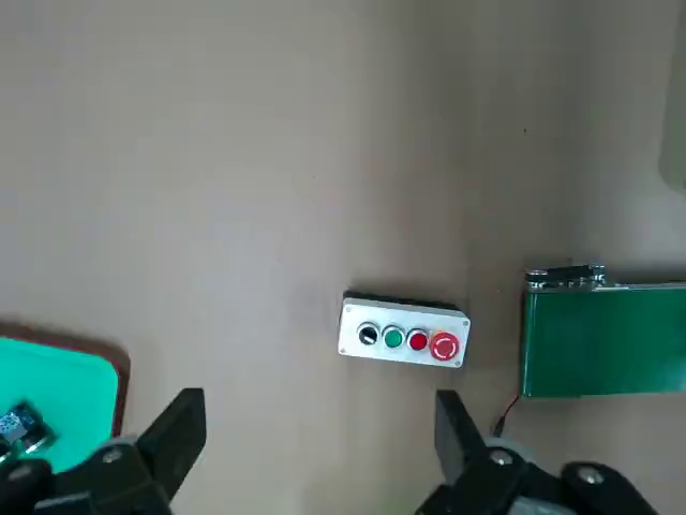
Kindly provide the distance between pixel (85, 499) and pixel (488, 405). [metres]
It comes to 0.657 metres.
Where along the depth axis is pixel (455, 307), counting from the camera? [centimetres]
That's 60.3 centimetres.
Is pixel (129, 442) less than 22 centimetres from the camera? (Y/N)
Y.
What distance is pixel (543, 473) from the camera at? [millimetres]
The camera is 101 millimetres from pixel (543, 473).
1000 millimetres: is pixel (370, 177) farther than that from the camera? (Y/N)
N.
